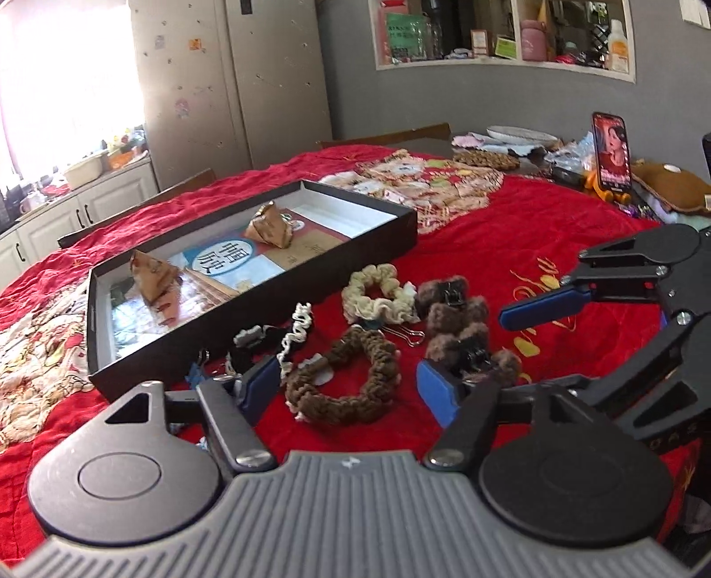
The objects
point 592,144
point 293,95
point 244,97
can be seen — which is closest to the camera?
point 592,144

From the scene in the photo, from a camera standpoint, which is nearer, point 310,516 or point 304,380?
point 310,516

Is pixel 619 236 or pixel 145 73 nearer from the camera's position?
pixel 619 236

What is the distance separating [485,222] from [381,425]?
0.29 metres

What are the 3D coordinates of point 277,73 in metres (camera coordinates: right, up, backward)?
(-0.360, 1.005, -1.330)

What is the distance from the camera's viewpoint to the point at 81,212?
4.279 ft

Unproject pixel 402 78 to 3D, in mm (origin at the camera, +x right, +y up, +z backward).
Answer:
(213, 861, -1192)

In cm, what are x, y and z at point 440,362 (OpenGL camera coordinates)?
(5.0, -4.5, -18.0)

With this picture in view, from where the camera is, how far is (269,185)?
598 millimetres

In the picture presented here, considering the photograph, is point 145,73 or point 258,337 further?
point 145,73

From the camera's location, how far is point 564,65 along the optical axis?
2.133 ft

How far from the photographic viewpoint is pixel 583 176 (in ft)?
1.64

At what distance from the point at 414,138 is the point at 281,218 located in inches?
32.25

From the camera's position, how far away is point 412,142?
2.877ft

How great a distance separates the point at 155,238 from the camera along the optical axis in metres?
0.36

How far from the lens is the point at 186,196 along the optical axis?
0.60 m

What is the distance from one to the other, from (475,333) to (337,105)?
1716 millimetres

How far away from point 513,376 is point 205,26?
1.64 meters

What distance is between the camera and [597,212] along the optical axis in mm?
367

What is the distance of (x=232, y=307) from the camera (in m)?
0.23

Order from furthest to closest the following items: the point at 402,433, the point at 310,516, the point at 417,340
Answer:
the point at 417,340, the point at 402,433, the point at 310,516

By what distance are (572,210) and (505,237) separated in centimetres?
15.8

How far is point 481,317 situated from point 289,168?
1.900 ft
